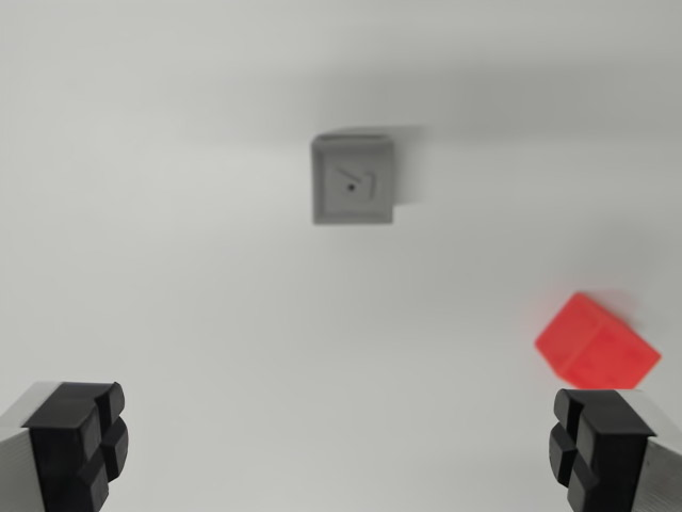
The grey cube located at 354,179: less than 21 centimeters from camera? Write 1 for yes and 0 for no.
0

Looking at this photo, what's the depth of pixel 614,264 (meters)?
approximately 0.423 meters

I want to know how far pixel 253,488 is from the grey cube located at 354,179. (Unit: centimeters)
approximately 30.2 centimeters

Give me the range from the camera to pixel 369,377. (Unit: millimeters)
approximately 454 millimeters

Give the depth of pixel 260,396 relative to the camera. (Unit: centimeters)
approximately 46.0 centimeters

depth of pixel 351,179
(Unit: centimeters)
approximately 35.5 centimeters

